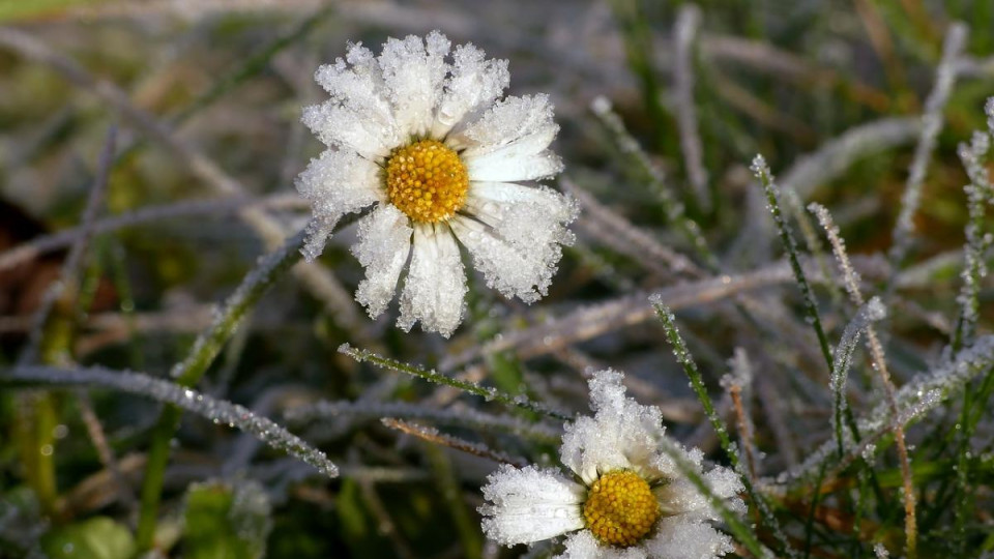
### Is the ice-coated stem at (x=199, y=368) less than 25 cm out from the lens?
Yes

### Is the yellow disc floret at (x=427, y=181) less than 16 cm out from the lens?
Yes

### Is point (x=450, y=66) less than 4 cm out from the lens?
No

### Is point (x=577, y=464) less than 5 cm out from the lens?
No

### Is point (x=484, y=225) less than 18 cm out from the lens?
Yes

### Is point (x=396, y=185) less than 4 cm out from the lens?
No

